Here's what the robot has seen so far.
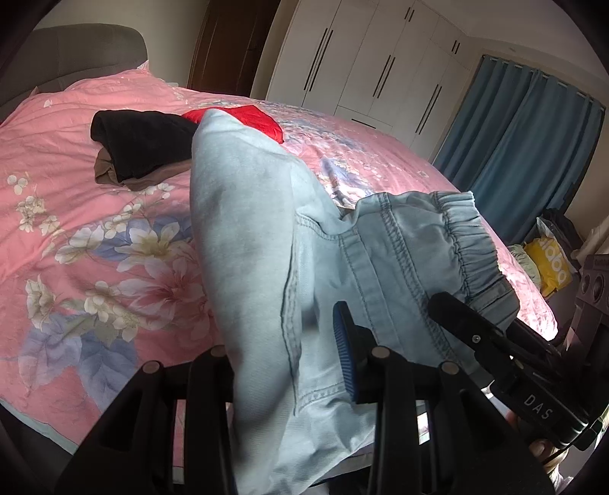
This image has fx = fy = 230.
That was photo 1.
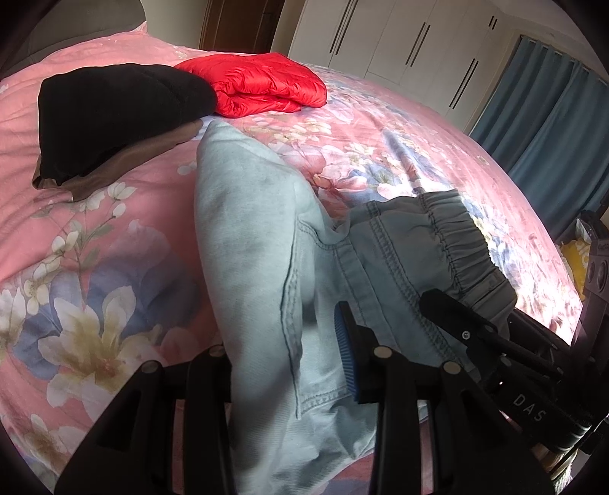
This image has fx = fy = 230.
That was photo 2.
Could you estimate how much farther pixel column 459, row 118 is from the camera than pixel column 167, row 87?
1840 mm
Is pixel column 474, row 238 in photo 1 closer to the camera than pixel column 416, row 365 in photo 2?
No
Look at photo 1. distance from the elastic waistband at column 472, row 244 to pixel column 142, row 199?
465 mm
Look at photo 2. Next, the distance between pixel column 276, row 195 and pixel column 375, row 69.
2418 mm
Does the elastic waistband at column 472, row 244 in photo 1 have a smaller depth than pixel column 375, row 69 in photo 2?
Yes
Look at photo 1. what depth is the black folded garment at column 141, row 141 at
341 mm
